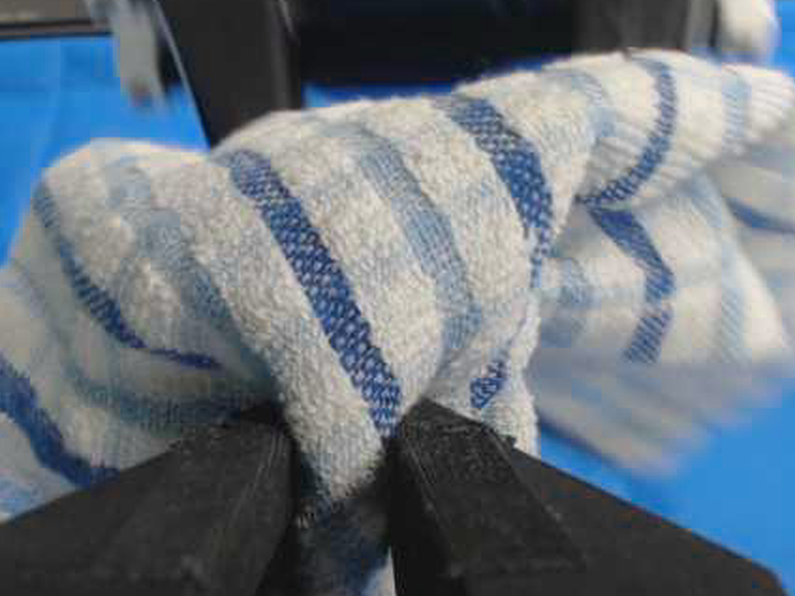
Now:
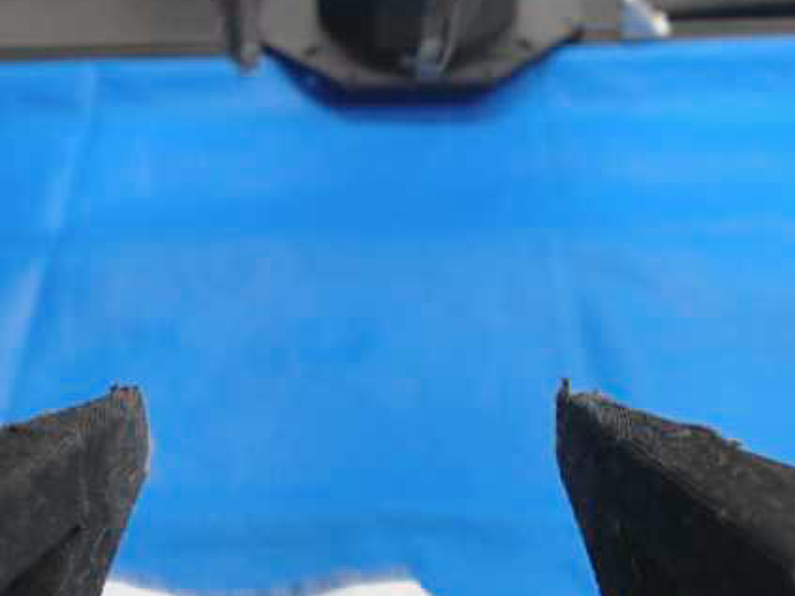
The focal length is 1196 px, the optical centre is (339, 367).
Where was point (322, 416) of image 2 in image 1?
hidden
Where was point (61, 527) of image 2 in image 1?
on the gripper
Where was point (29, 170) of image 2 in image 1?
out of view
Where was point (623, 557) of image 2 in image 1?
on the gripper
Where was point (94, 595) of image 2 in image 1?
on the gripper
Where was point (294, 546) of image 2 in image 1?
out of view
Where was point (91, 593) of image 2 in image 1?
on the gripper
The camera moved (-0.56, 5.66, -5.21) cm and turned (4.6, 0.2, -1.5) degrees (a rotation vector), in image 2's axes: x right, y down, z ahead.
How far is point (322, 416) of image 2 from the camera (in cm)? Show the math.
Match in image 1: hidden, so can't triangulate
Estimated depth ≈ 56.2 cm
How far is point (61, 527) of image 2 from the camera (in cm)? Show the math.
Match in image 1: it moves with the camera, so can't triangulate
Estimated depth ≈ 13.3 cm
